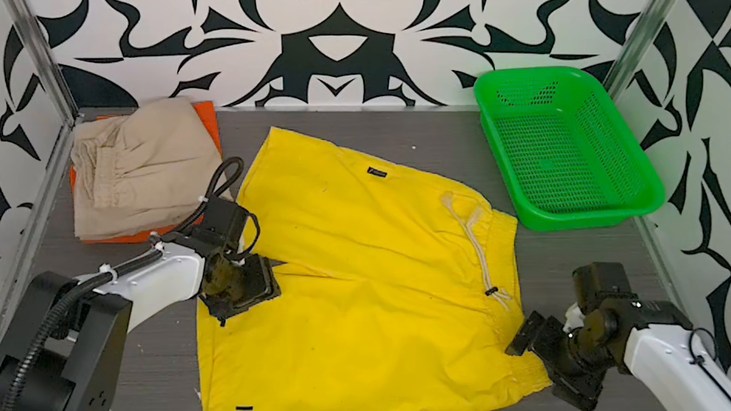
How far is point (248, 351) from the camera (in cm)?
89.0
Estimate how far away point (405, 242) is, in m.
1.023
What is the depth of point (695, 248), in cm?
98.1
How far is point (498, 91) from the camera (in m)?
1.213
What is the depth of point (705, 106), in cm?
97.6
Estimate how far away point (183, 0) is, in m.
1.079
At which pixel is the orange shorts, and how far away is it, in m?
(206, 109), 1.242 m
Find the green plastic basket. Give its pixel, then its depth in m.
(564, 154), 1.162 m
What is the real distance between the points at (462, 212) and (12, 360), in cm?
78.4
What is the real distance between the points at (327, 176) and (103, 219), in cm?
42.4
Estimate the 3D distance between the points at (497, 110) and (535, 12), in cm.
21.3
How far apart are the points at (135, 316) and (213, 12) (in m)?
0.712
